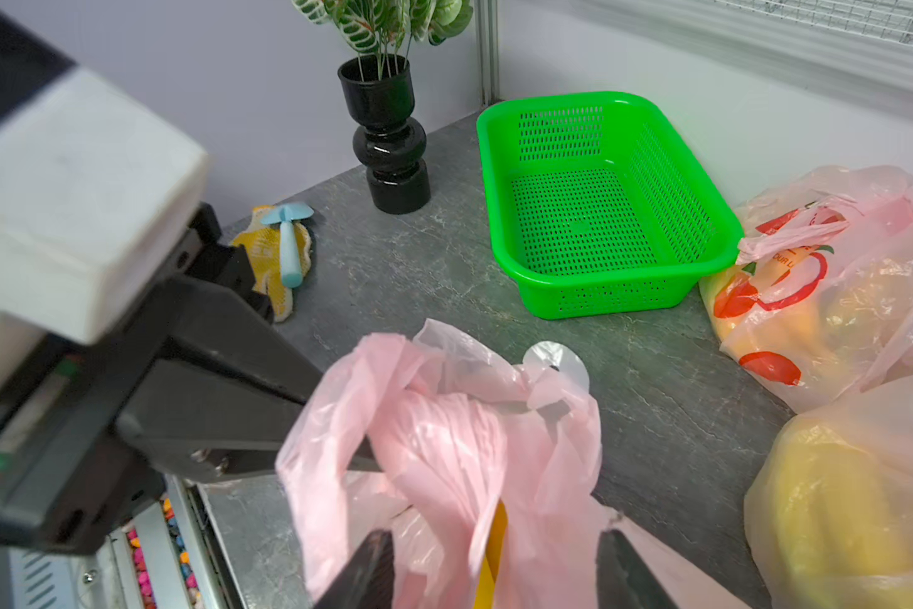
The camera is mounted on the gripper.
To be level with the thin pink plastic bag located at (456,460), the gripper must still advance 0.9 inches.
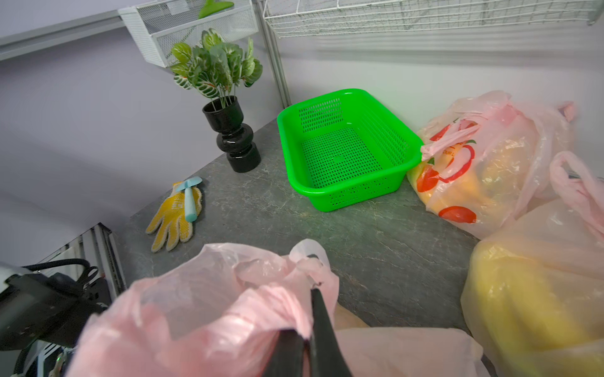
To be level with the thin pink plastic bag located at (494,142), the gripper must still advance 9.9 inches.
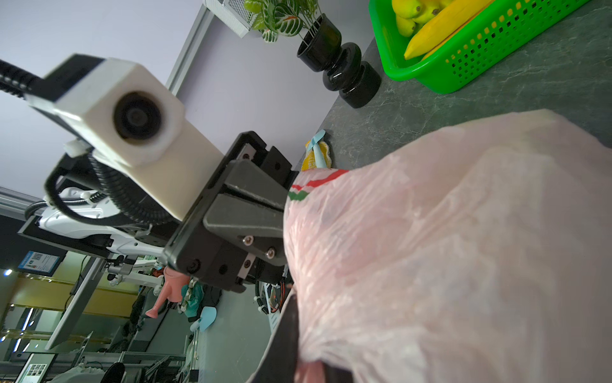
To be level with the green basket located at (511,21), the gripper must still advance 9.0 inches.
